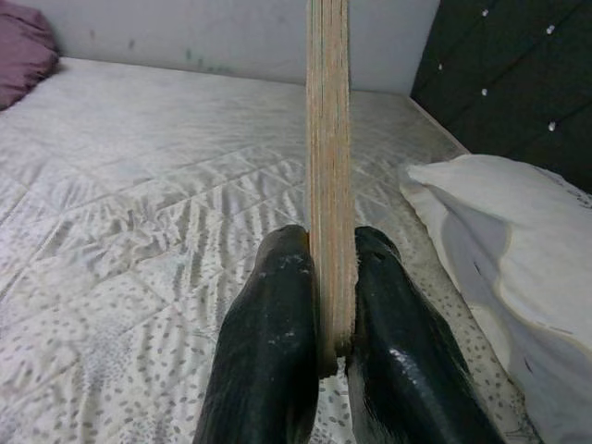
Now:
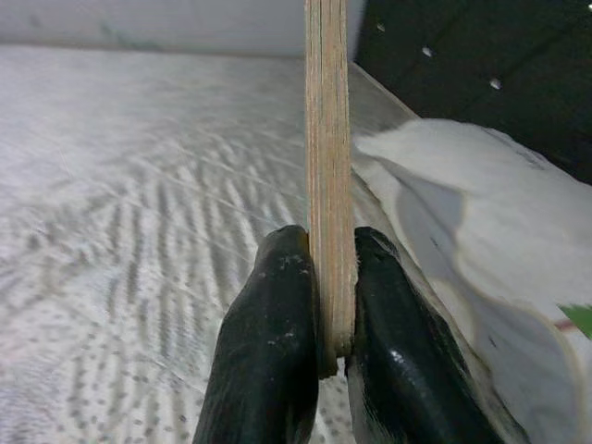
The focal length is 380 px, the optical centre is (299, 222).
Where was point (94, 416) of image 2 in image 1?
[158, 375]
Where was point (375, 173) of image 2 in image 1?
[423, 199]
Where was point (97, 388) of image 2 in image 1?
[161, 352]
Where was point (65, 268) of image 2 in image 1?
[141, 250]
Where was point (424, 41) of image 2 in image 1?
[482, 83]
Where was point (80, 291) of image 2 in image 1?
[153, 271]
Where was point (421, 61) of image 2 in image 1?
[477, 101]
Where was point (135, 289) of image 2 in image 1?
[198, 276]
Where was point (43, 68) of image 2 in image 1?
[134, 83]
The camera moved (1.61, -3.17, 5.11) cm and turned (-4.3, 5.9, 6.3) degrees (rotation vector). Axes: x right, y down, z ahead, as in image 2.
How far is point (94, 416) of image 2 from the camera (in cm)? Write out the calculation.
Same point in image 1: (158, 375)
Lens distortion: small
Corrected for the turn = (158, 375) rotated by (4.3, -5.9, -6.3) degrees = (133, 365)
Parallax in y = 365 - 416 = -51 px
Pixels from centre = 365 - 222 = 143 px
Depth = (focal length × move down - pixels from centre × move ahead) / parallax = (380 × (-3.17) - 143 × 5.11) / (-51) = (-1204.6 - 730.73) / (-51) = -1935.33 / (-51) = 37.9 cm
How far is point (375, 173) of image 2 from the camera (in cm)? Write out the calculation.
Same point in image 1: (423, 199)
Lens distortion: small
Corrected for the turn = (423, 199) rotated by (4.3, -5.9, -6.3) degrees = (377, 160)
Parallax in y = 160 - 173 = -13 px
Pixels from centre = 160 - 222 = -62 px
Depth = (focal length × move down - pixels from centre × move ahead) / parallax = (380 × (-3.17) - (-62) × 5.11) / (-13) = (-1204.6 - (-316.82)) / (-13) = -887.78 / (-13) = 68.3 cm
